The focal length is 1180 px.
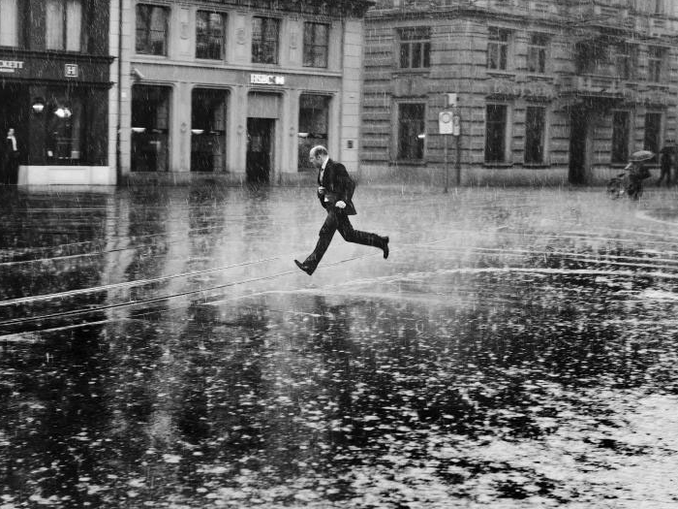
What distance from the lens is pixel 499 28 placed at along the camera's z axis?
5091 centimetres

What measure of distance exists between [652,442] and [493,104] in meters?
45.7

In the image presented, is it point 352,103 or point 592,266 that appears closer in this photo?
point 592,266

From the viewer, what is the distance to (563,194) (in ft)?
139

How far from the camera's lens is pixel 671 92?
2422 inches

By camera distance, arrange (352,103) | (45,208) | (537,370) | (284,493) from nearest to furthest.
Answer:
(284,493) < (537,370) < (45,208) < (352,103)

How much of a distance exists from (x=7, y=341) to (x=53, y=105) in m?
30.9

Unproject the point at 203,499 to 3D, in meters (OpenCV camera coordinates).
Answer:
(-0.59, 1.07, 5.12)

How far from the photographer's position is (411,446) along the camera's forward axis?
6.09 meters

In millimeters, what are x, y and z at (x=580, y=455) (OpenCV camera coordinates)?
(1225, 1016, 5968)

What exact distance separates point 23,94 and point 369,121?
19.3 meters

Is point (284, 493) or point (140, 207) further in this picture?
point (140, 207)

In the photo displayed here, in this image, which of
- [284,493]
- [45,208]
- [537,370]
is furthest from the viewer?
[45,208]

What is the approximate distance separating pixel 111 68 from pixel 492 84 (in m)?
17.9

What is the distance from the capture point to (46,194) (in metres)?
33.5

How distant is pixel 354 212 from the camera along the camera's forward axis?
14.3m

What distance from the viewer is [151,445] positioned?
237 inches

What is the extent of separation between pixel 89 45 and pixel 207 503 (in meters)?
36.0

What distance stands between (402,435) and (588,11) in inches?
2015

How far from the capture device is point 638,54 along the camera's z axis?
192 feet

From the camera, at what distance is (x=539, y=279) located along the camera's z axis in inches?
549

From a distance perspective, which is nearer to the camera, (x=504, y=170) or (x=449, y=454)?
(x=449, y=454)

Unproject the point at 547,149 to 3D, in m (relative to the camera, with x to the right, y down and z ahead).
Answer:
(9.63, -4.83, 54.31)
